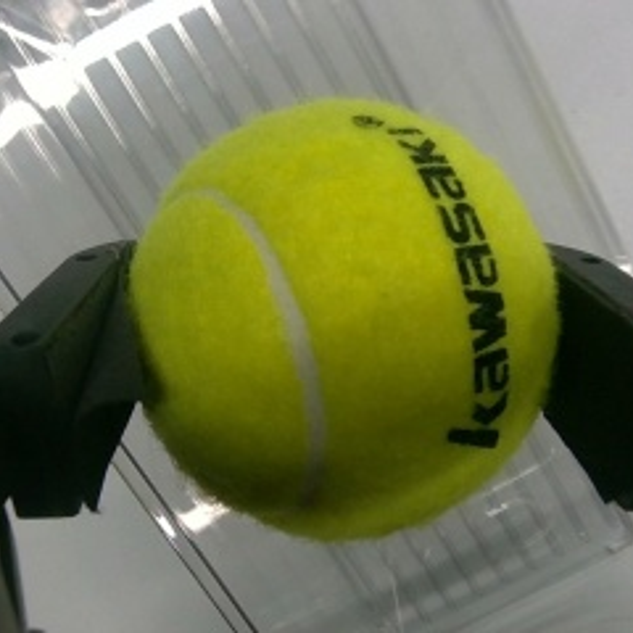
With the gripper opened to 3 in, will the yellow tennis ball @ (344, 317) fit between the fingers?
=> Yep.
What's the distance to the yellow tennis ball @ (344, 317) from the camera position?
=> About 2.3 in.
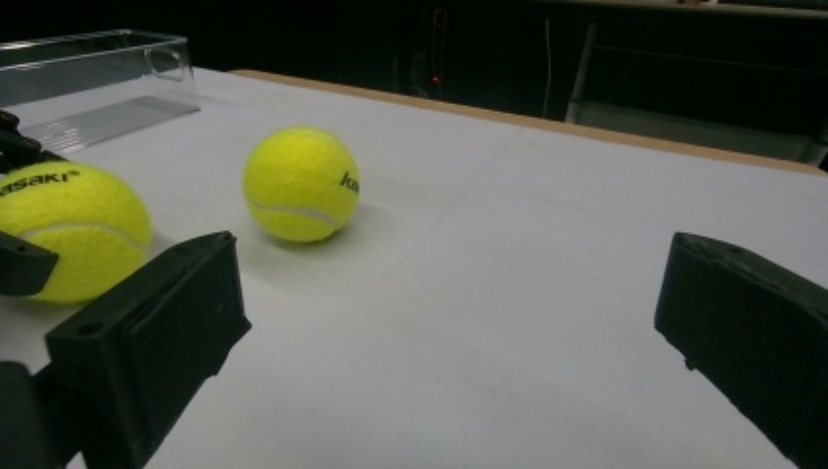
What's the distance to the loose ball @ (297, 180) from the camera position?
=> About 8.5 in.
